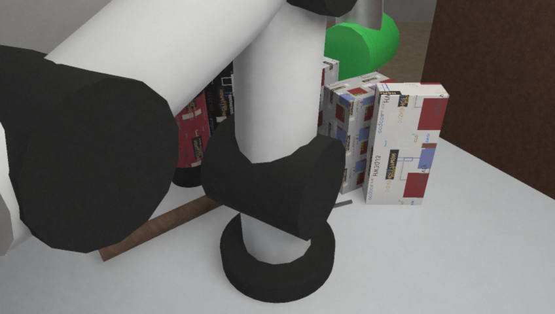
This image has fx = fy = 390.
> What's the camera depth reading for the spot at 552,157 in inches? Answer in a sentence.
I'd say 33.2 in.
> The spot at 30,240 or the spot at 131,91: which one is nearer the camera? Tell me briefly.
The spot at 131,91, it seems.
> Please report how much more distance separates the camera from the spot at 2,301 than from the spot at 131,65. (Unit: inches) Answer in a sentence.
Depth difference is 8.6 in.
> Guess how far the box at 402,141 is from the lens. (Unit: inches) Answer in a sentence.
It's about 20.1 in away.
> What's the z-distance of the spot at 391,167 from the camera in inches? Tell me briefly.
About 21.1 in from the camera.
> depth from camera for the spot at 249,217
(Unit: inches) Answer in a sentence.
I'd say 16.6 in.
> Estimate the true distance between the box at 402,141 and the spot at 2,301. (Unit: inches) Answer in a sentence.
That's roughly 20.8 in.
